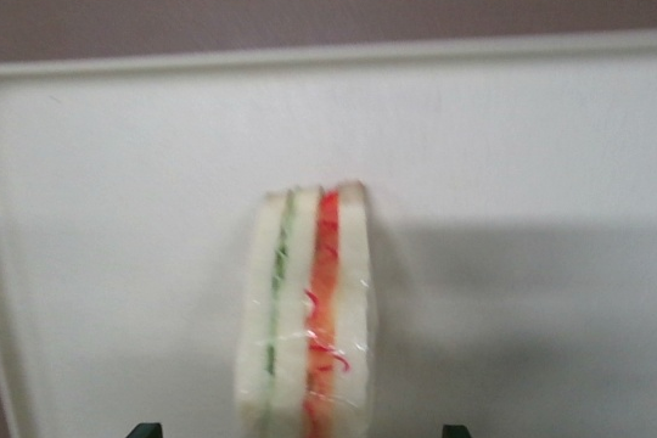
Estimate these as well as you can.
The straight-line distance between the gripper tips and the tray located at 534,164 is 15.0 cm.
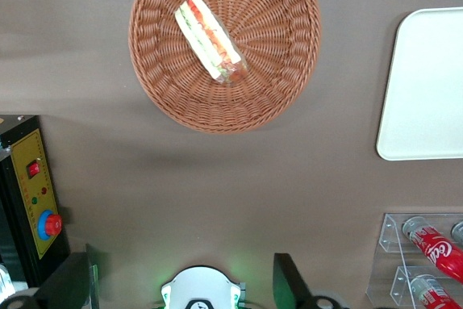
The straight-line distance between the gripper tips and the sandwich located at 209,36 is 35.4 cm.
